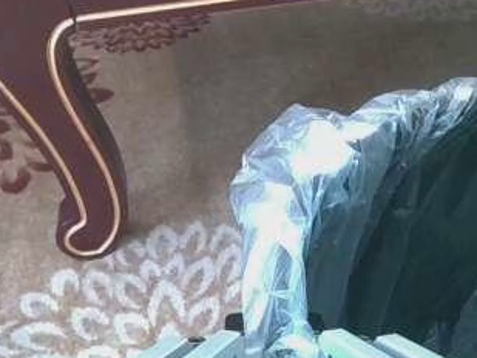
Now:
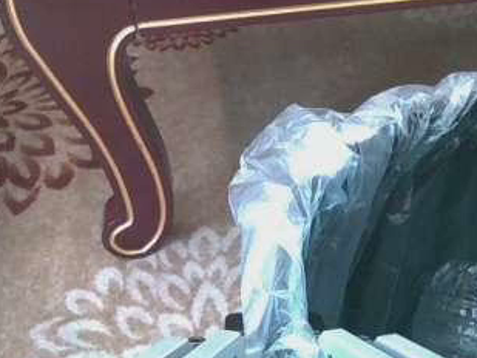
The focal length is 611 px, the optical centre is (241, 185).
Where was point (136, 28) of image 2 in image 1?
[74, 21]
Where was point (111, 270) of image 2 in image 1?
[67, 272]
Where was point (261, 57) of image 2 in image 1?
[222, 56]
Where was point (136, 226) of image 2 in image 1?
[89, 226]
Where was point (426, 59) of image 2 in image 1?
[389, 53]
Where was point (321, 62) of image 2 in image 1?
[282, 59]
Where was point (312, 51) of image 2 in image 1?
[273, 48]
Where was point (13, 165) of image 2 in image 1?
out of view
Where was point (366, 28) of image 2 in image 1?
[327, 24]
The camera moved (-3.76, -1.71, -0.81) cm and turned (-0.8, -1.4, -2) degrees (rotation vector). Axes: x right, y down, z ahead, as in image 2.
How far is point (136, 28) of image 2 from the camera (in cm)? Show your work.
In image 1: (74, 21)
Lens distortion: small
With the camera's turn undone = (74, 21) rotated by (0.8, 1.4, 2) degrees = (95, 7)
Shift in x = 95 - 136 = -41 px
Pixels from centre = 95 - 241 = -146 px
Depth = (focal length * move right - pixels from centre * move ahead) / shift = (611 * (-3.76) - (-146) * (-0.81)) / (-41) = (-2297.36 - 118.26) / (-41) = -2415.62 / (-41) = 58.9 cm
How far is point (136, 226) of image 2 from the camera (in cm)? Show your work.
In image 1: (89, 226)
Lens distortion: small
With the camera's turn undone = (89, 226) rotated by (0.8, 1.4, 2) degrees = (104, 212)
Shift in x = 104 - 136 = -32 px
Pixels from centre = 104 - 241 = -137 px
Depth = (focal length * move right - pixels from centre * move ahead) / shift = (611 * (-3.76) - (-137) * (-0.81)) / (-32) = (-2297.36 - 110.97) / (-32) = -2408.33 / (-32) = 75.3 cm
